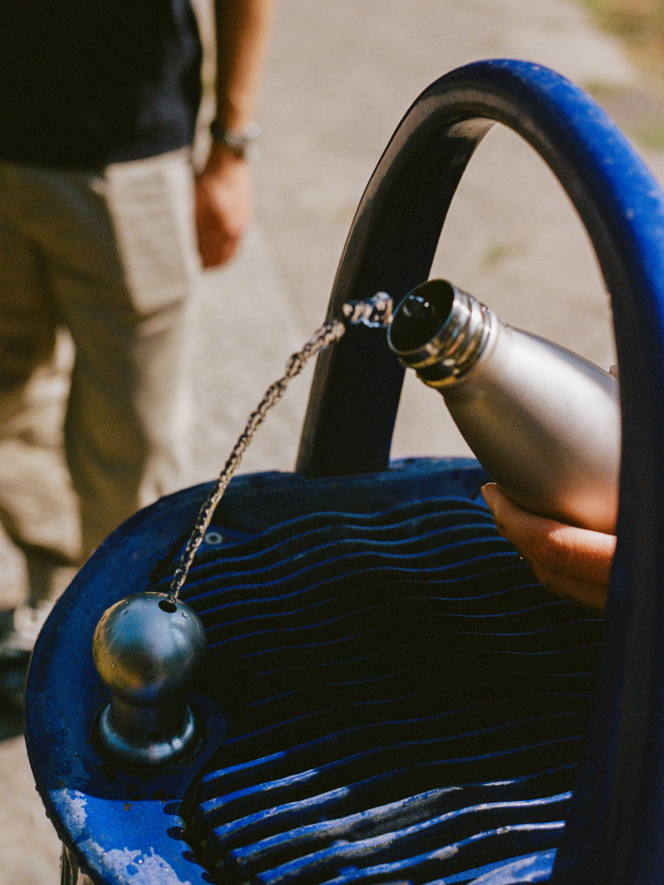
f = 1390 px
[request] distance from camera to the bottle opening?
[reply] 66.5 cm
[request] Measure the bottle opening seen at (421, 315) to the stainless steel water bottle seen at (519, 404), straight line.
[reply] 6.3 cm
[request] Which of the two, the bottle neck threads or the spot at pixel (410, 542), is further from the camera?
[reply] the spot at pixel (410, 542)
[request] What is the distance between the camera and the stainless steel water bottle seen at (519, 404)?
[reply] 65.3 cm
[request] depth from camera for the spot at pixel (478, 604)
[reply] 78.1 cm
